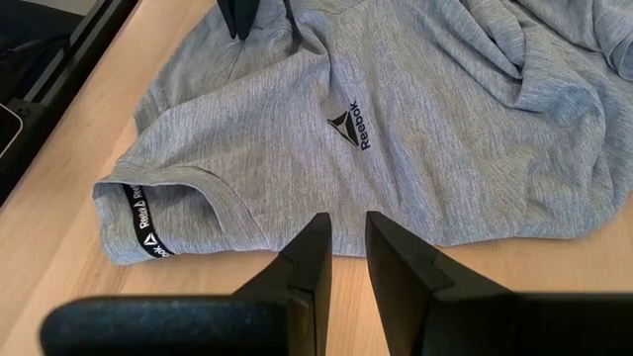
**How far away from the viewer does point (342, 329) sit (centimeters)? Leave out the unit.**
18.7

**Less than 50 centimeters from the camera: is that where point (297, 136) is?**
Yes.

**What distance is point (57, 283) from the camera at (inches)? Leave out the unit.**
7.3

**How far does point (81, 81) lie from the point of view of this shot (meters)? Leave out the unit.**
0.246

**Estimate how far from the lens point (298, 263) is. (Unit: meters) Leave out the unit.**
0.070

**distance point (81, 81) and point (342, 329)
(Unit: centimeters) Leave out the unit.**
26.2

